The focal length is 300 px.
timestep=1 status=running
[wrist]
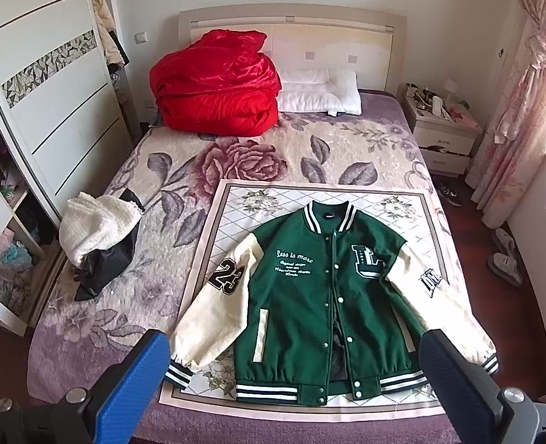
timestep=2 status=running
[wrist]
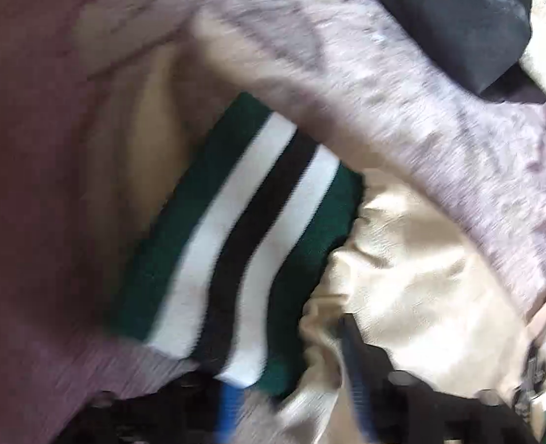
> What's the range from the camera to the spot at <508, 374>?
0.146 m
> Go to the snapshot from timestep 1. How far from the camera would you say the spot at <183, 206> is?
1.105 m
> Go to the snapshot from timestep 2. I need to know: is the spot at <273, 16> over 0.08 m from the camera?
yes
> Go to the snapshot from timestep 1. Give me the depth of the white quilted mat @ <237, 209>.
1.088 m
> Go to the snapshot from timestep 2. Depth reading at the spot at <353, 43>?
0.126 m
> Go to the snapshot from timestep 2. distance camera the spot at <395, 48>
0.141 m
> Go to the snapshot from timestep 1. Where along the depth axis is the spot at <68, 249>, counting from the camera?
0.861 m
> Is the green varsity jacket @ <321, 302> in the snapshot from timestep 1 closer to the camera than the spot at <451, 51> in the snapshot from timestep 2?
no
